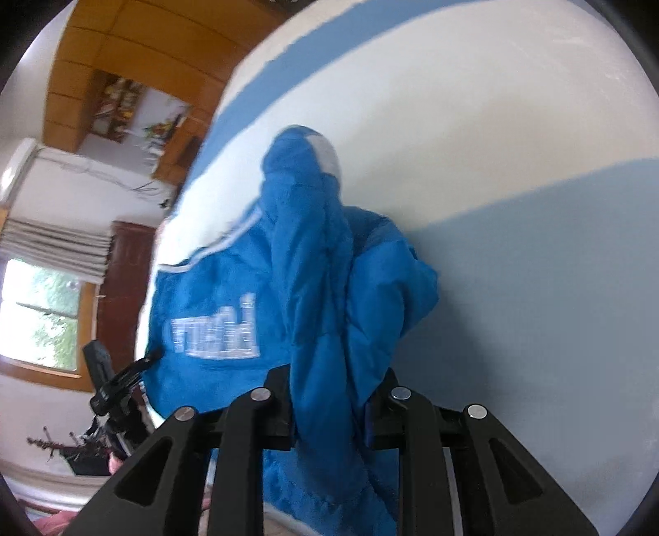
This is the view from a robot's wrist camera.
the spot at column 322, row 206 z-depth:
10 centimetres
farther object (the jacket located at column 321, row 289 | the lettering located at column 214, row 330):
The lettering
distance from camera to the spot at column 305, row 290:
9 centimetres
